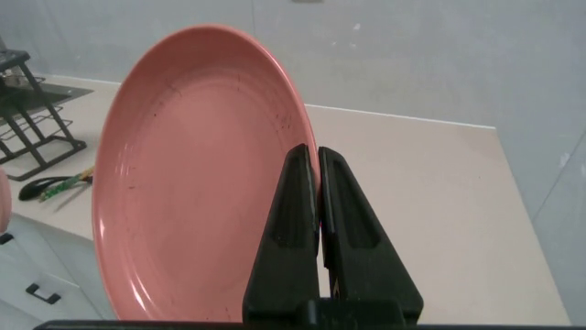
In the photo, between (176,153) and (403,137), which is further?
(403,137)

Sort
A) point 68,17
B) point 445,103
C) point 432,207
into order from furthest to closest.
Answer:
point 68,17 → point 445,103 → point 432,207

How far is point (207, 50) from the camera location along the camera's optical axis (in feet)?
0.515

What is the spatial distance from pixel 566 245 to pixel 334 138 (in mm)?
768

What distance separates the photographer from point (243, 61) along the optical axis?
15.0 cm

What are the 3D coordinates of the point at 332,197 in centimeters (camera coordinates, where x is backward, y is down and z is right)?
(-9.8, 1.1, 1.4)

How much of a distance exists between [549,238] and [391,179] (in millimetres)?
623

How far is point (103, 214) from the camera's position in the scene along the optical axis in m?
0.193

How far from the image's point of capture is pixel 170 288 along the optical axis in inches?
6.85

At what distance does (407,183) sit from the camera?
2.048ft

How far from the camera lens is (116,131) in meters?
0.189

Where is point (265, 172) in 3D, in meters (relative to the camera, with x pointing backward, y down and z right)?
(-0.146, 0.004, -0.012)

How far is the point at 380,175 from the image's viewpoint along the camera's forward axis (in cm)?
64.9

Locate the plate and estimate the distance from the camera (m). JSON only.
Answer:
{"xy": [191, 183], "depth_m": 0.174}

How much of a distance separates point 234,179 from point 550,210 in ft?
3.278

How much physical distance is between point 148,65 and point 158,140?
0.149 feet

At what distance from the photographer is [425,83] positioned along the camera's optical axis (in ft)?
2.417

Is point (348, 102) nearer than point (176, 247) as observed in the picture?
No
